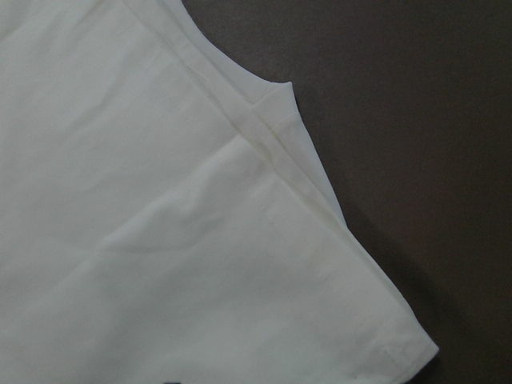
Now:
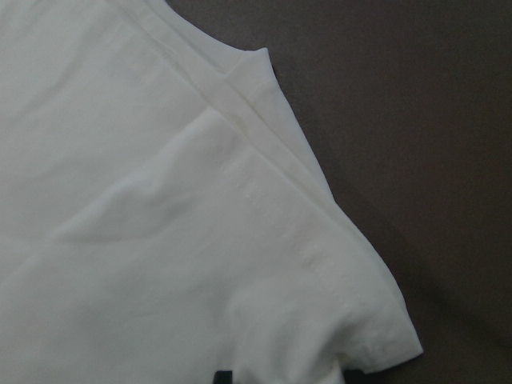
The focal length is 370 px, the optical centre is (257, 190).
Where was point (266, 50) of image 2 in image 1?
[290, 83]
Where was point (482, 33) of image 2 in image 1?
[488, 76]
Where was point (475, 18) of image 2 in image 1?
[483, 61]
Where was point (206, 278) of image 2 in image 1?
[234, 288]
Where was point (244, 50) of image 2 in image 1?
[271, 82]
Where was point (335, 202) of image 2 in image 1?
[348, 228]
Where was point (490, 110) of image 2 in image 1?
[489, 151]
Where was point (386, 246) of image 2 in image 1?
[390, 270]
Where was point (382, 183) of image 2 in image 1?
[390, 213]
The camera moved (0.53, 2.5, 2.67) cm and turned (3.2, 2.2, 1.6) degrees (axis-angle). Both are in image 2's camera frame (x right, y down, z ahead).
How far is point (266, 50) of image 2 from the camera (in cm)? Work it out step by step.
Match in image 1: (290, 83)
Lens distortion: small
Corrected for the turn = (290, 83) rotated by (-3.2, -2.2, -1.6) degrees = (273, 105)
Disparity in y = 105 - 50 = 55 px
Pixels from centre = 105 - 190 = -85 px
Depth = (focal length * move down - pixels from centre * move ahead) / disparity = (370 * 2.5 - (-85) * 2.67) / 55 = (925 - (-226.95)) / 55 = 1151.95 / 55 = 20.9 cm
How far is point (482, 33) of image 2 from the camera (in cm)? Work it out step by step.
Match in image 1: (488, 76)
Lens distortion: small
Corrected for the turn = (488, 76) rotated by (-3.2, -2.2, -1.6) degrees = (462, 95)
Disparity in y = 95 - 33 = 62 px
Pixels from centre = 95 - 190 = -95 px
Depth = (focal length * move down - pixels from centre * move ahead) / disparity = (370 * 2.5 - (-95) * 2.67) / 62 = (925 - (-253.65)) / 62 = 1178.65 / 62 = 19.0 cm
